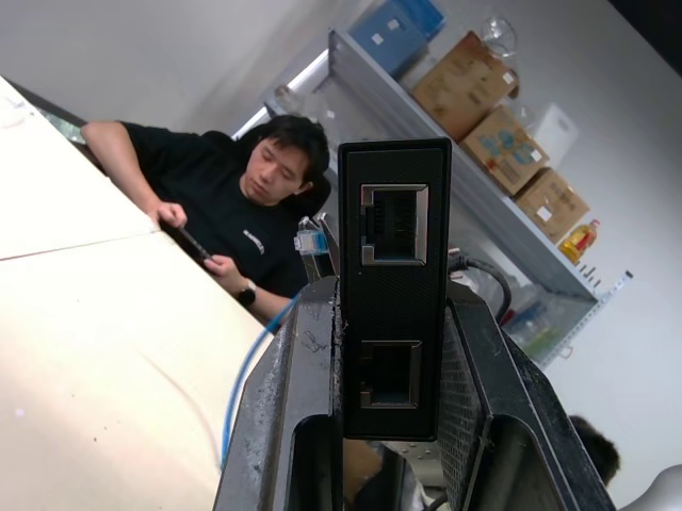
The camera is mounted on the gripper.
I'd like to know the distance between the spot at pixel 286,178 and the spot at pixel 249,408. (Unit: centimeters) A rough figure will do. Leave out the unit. 106
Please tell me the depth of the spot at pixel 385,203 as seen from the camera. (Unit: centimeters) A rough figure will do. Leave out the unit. 8
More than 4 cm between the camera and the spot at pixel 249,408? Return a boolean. true
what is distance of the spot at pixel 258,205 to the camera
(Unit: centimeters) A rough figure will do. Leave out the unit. 113
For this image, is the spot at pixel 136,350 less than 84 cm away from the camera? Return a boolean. true
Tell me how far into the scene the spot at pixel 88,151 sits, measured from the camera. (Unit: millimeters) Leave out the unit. 883
